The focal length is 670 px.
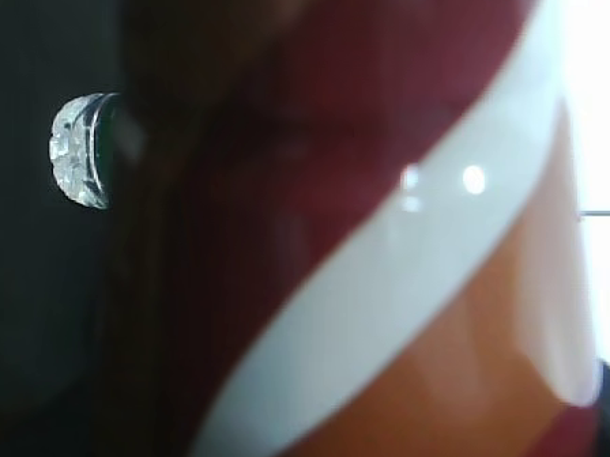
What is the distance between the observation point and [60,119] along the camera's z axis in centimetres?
25.6

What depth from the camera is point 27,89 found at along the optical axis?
240 mm

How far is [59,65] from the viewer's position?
0.850 feet

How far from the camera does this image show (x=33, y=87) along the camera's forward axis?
243 mm

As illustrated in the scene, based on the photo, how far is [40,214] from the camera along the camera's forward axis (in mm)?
240

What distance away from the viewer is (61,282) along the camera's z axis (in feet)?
0.817

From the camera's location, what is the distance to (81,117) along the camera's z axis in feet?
0.859
